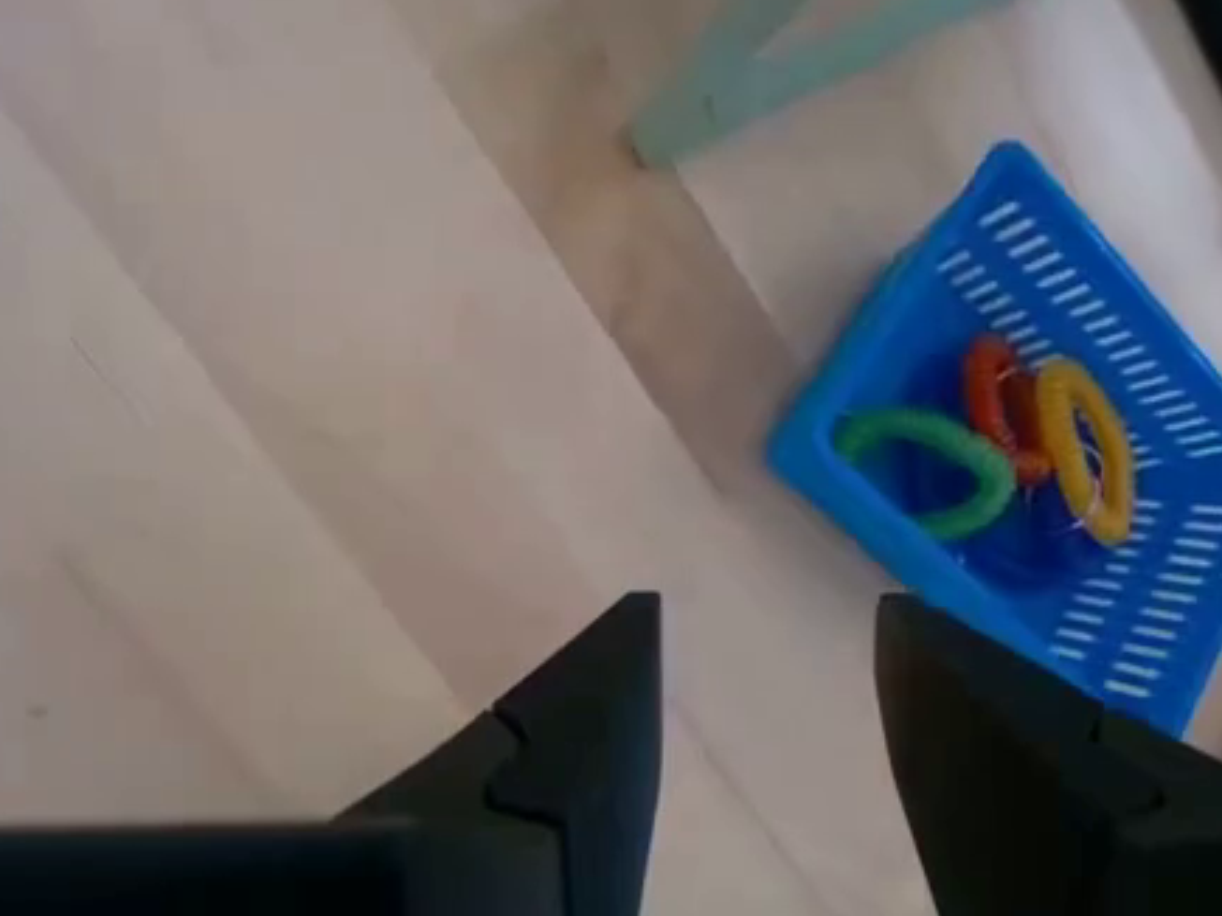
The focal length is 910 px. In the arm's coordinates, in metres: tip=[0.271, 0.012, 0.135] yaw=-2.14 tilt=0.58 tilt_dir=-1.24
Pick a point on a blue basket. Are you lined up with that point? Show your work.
Blue basket: pixel (1150, 583)
Going straight down, the gripper lands at: (525, 592)
Gap right in the picture ~ 0.204 m
Gap up in the picture ~ 0.002 m
Picture right, in the arm's axes = (cos(yaw), sin(yaw)) = (cos(-2.14), sin(-2.14)) = (-0.539, -0.842)
Picture up, in the arm's axes = (-sin(yaw), cos(yaw)) = (0.842, -0.539)
Move = gap right * picture right + gap up * picture up = 0.204 * (-0.539, -0.842) + 0.002 * (0.842, -0.539) = (-0.108, -0.173) m
New position = tip + move = (0.271, 0.012) + (-0.108, -0.173) = (0.163, -0.161) m
Length of the move = sqrt((-0.108)**2 + (-0.173)**2) = 0.204 m
Lined up (within 0.02 m)? 0.204 >= 0.02, so no
